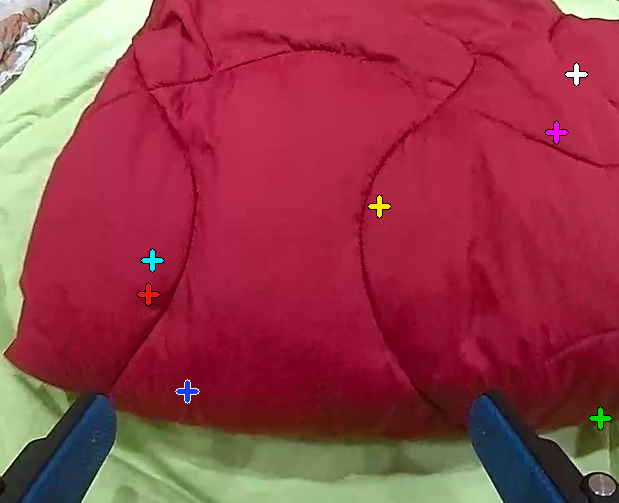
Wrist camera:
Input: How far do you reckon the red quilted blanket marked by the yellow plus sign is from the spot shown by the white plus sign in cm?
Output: ~16.3 centimeters.
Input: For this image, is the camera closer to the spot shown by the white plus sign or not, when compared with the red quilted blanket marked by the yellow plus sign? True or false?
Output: False.
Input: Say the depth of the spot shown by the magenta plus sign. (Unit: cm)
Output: ~16.0 centimeters.
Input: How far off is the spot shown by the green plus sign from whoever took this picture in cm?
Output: ~15.4 centimeters.
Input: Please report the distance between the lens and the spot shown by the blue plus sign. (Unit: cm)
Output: ~14.0 centimeters.
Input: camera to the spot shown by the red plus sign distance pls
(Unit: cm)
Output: ~13.7 centimeters.
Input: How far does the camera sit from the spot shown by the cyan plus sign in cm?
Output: ~14.0 centimeters.
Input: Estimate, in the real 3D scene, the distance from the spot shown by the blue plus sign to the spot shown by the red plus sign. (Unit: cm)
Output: ~3.7 centimeters.
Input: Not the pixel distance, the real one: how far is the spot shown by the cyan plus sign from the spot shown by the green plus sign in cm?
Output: ~20.6 centimeters.
